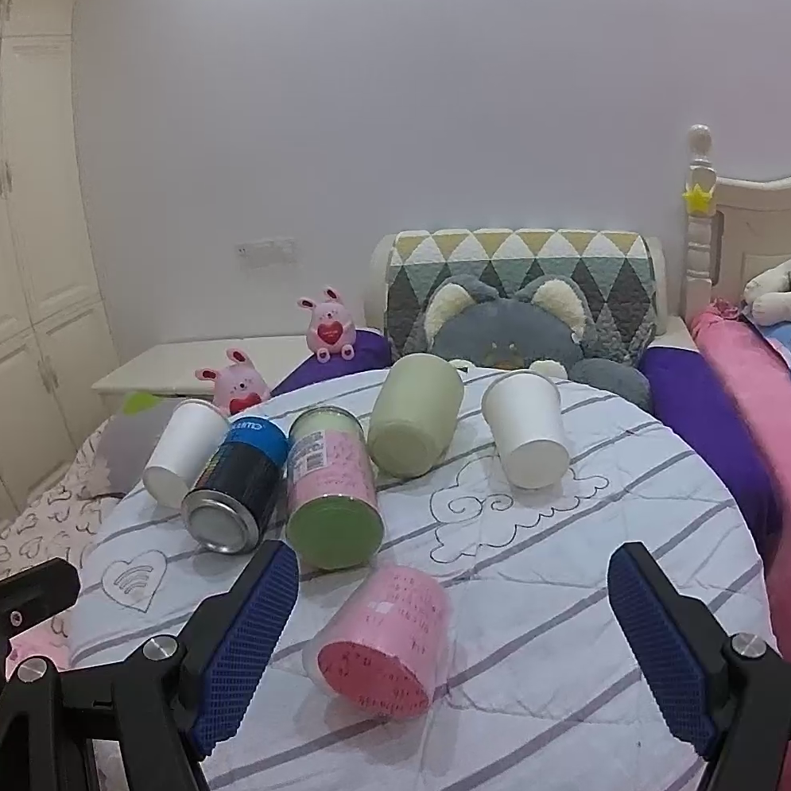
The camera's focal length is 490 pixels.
[request] For a 0.1 m opening, is the green cup at (415, 412) narrow enough?
[reply] Yes
[request] Please compute the straight-line distance between the pink cup at (383, 644) and the round striped cushion at (539, 711). Measure in metres.
[reply] 0.091
[request] Which is at less depth: the round striped cushion or the green cup at (415, 412)?
[reply] round striped cushion
